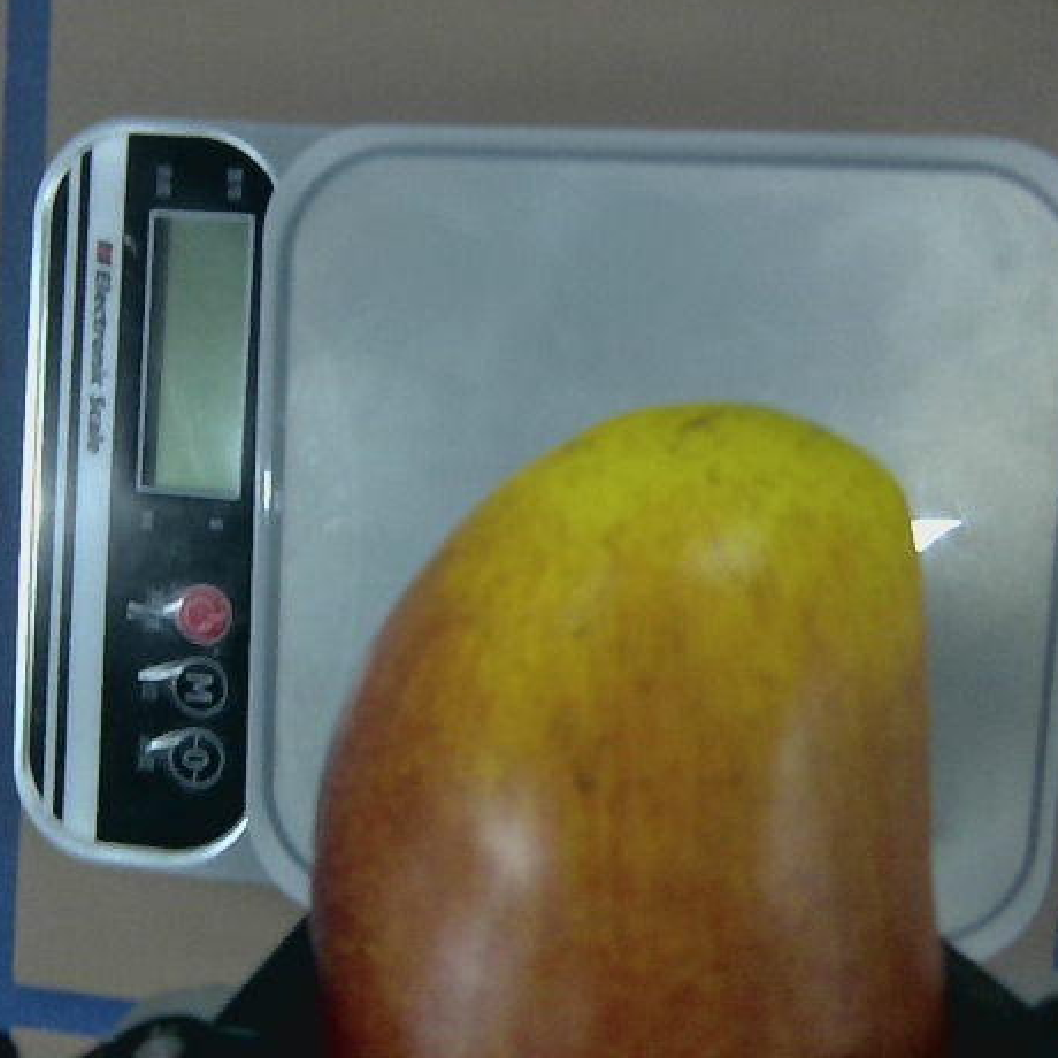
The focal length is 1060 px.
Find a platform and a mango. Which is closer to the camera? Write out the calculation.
Platform: at (684, 300), depth ≈ 20.4 cm
Mango: at (649, 760), depth ≈ 11.8 cm
Compare the depths: 11.8 < 20.4
Closer: mango
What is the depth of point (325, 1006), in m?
0.12
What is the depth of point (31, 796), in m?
0.22
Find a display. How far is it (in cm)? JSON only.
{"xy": [196, 348], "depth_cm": 21.6}
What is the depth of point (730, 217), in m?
0.20
